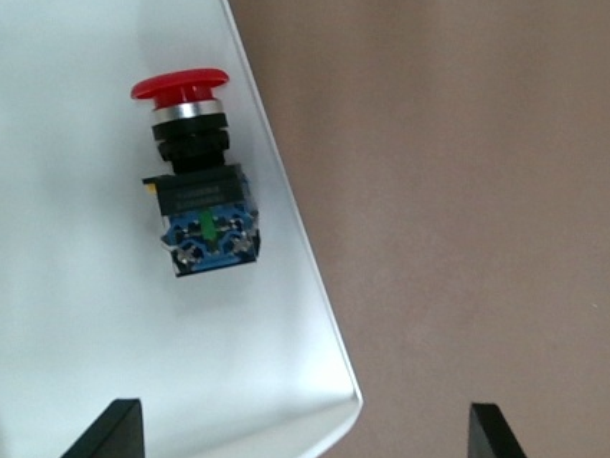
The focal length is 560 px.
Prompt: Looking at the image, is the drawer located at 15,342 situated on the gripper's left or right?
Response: left

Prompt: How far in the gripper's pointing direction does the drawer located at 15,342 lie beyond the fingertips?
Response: 8.1 cm

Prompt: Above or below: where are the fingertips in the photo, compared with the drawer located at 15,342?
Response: below

